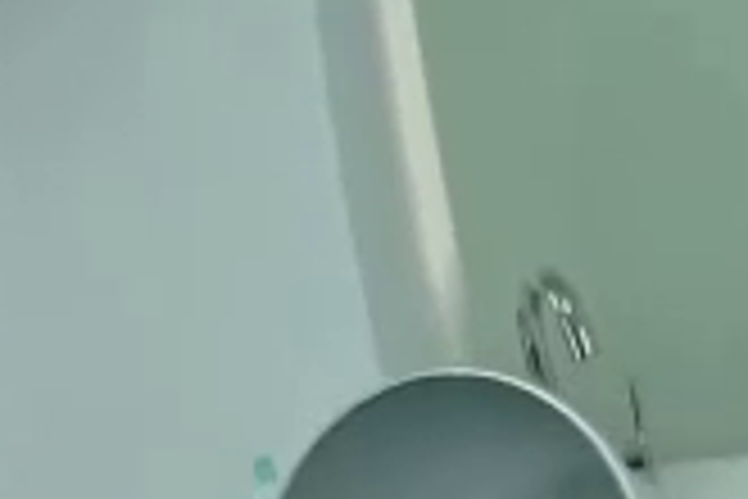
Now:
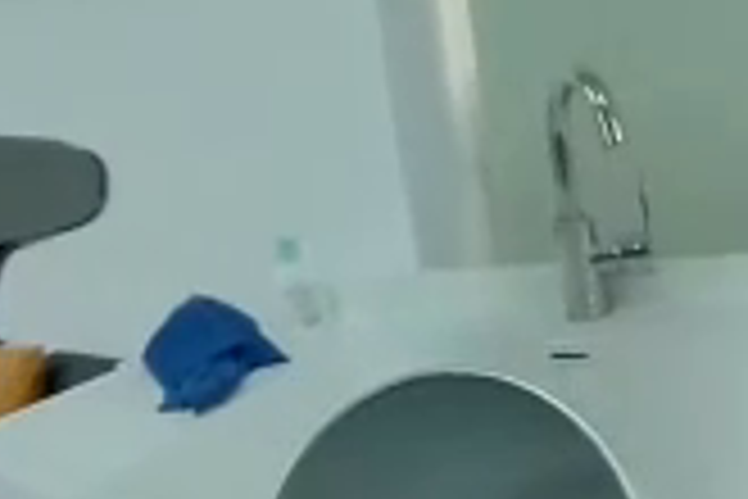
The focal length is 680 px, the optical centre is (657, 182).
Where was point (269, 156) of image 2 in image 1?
[241, 361]
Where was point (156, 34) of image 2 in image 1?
[130, 231]
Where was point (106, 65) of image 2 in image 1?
[84, 262]
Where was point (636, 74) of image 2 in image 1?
[619, 257]
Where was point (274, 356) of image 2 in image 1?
out of view
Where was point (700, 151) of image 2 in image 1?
[694, 335]
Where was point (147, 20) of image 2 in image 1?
[121, 217]
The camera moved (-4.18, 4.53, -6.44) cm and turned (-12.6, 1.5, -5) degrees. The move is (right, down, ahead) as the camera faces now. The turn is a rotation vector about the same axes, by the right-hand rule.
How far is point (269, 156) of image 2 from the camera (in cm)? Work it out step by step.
In image 1: (241, 361)
Lens distortion: too large to triangulate
Depth by eye ~ 92.3 cm
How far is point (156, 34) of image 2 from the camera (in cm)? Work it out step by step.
In image 1: (130, 231)
Lens distortion: too large to triangulate
Depth by eye ~ 97.8 cm
